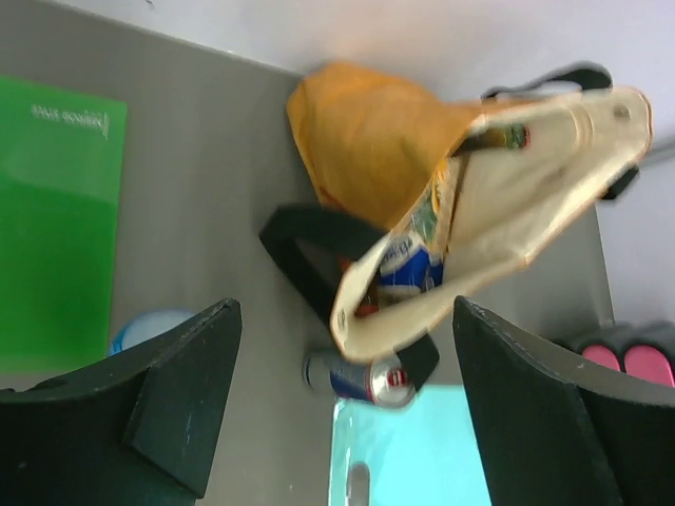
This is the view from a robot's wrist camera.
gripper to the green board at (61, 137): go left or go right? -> left
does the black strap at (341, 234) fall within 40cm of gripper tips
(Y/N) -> Y
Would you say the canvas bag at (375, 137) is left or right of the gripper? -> right
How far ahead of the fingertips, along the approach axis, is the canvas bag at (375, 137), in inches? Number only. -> 7.8
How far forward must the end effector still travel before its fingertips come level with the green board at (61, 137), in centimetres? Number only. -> 23.5
